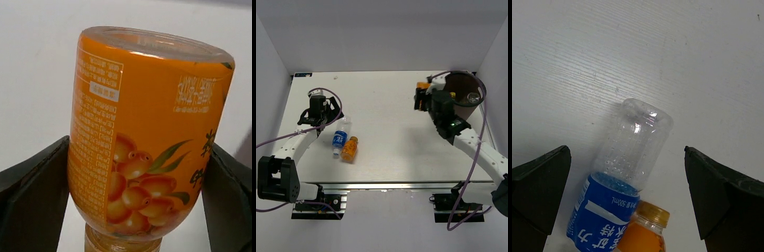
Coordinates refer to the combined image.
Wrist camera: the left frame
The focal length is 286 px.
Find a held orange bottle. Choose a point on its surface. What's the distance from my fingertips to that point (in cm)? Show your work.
Where the fingertips would meet: at (137, 144), depth ≈ 14.9 cm
Held orange bottle: at (141, 145), depth ≈ 9.5 cm
Forward = object depth - fingertip depth = 9.5 - 14.9 = -5.4 cm
Right of the fingertips ≈ 0.4 cm
Down from the fingertips ≈ -0.6 cm
Distance = sqrt(forward^2 + right^2 + down^2) = sqrt((-5.4)^2 + 0.4^2 + (-0.6)^2) = 5.4 cm
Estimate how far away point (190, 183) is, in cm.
10.8
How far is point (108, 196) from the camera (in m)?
0.104
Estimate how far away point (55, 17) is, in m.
0.513
